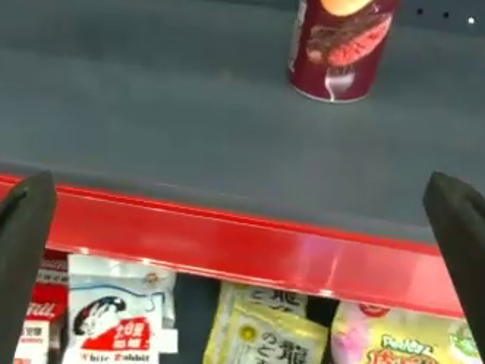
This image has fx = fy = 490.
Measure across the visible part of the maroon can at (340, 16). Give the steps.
Actual size ≈ 6.0 cm
Opposite edges: (299, 9), (390, 25)
Size in pixels = √((390 - 299)² + (25 - 9)²) = 92 px
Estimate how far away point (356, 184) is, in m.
0.283
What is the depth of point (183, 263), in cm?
27.1
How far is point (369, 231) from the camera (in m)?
0.258
